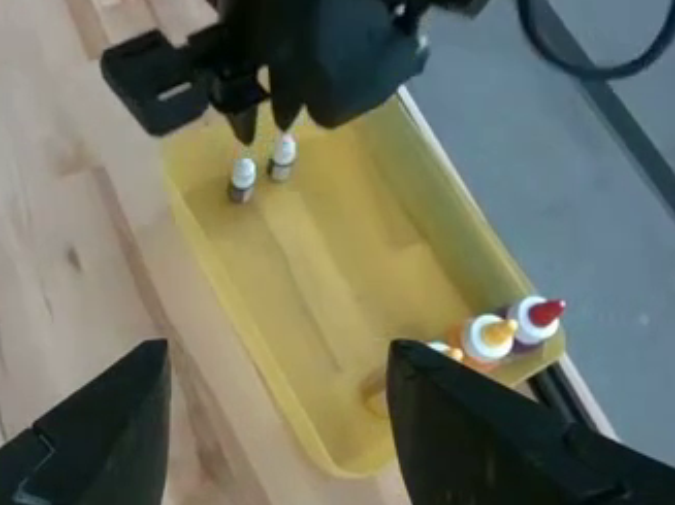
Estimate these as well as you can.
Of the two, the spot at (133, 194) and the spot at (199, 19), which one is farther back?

The spot at (199, 19) is further away.

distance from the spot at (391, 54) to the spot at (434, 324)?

Close to 0.258 m.

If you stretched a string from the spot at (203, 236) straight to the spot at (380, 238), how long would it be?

Best guess: 0.141 m.

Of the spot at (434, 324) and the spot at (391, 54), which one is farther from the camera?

My answer is the spot at (434, 324).

